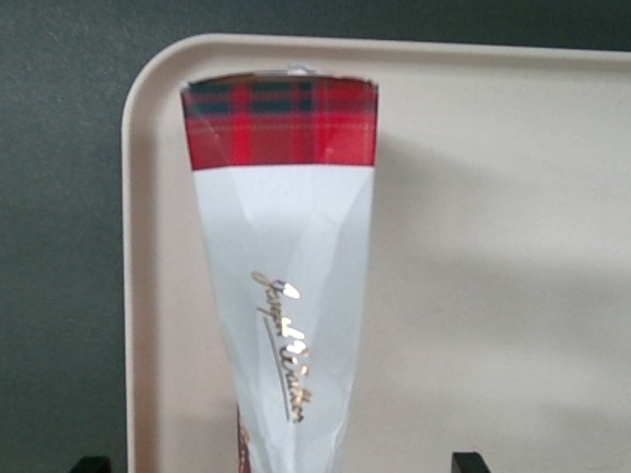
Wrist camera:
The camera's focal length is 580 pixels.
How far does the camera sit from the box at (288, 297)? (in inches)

The box at (288, 297) sits about 4.5 in away.

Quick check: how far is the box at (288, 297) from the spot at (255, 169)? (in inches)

It's about 1.0 in.

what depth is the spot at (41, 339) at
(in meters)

Roughly 0.229 m.

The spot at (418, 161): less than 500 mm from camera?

yes

